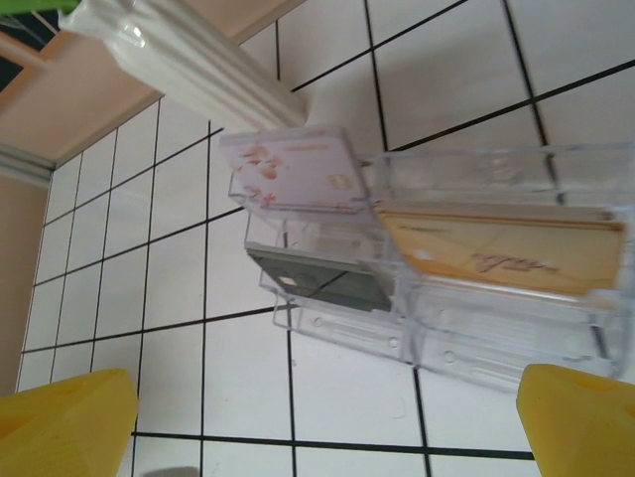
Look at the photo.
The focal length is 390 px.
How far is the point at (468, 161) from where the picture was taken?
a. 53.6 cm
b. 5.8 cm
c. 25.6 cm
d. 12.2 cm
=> c.
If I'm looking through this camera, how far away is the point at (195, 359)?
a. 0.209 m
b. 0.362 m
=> b.
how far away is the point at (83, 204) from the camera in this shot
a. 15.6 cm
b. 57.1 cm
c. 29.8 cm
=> b.
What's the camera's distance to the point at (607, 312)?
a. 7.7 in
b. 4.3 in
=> a.
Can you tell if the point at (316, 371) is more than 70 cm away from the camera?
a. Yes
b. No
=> b.
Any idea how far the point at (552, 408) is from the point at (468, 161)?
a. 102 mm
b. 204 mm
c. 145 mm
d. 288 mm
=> b.
